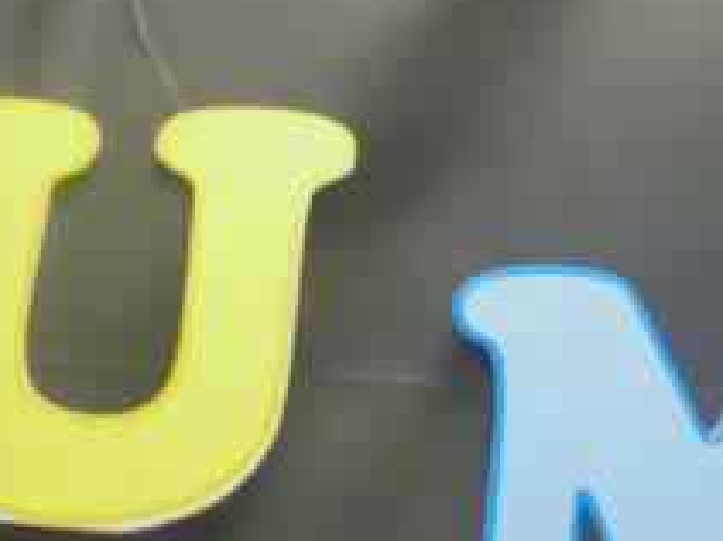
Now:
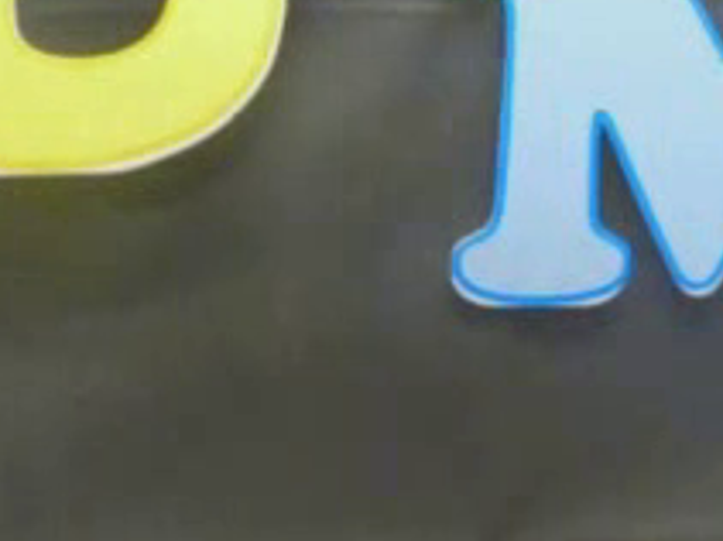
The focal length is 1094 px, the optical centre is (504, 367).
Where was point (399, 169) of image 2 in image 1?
[390, 532]
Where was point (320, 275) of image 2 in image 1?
out of view
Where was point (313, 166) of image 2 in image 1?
[310, 525]
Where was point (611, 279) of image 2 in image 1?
out of view
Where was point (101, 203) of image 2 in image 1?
out of view
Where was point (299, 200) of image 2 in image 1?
out of view
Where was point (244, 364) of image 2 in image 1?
out of view
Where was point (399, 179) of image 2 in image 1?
out of view
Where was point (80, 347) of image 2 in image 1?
out of view
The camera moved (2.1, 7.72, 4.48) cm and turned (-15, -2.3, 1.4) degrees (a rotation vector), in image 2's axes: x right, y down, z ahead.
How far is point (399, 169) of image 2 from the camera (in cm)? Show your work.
Match in image 1: (390, 532)
Lens distortion: too large to triangulate
Estimated depth ≈ 65.8 cm
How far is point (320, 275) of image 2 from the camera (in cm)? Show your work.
Match in image 1: out of view, so can't triangulate
Estimated depth ≈ 66.9 cm
